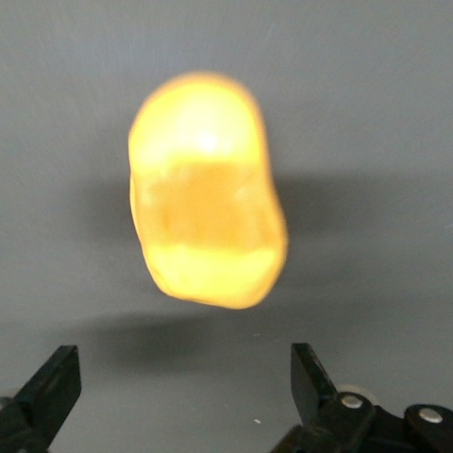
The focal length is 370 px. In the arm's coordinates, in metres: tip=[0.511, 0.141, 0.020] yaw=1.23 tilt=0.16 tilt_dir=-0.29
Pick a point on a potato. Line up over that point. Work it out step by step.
Potato: at (207, 192)
Where the gripper would land: (189, 338)
Offset right in the image: about 0.010 m
Offset up in the image: about 0.081 m
Image right, in the arm's axes = (cos(yaw), sin(yaw)) = (cos(1.23), sin(1.23)) = (0.334, 0.942)
Image up, in the arm's axes = (-sin(yaw), cos(yaw)) = (-0.942, 0.334)
Move = offset right * image right + offset up * image up = 0.010 * (0.334, 0.942) + 0.081 * (-0.942, 0.334) = (-0.073, 0.036) m
New position = tip + move = (0.511, 0.141) + (-0.073, 0.036) = (0.438, 0.177) m
Length of the move = sqrt((-0.073)^2 + 0.036^2) = 0.081 m
Lined up to begin with (within 0.02 m)? 0.081 >= 0.02, so no
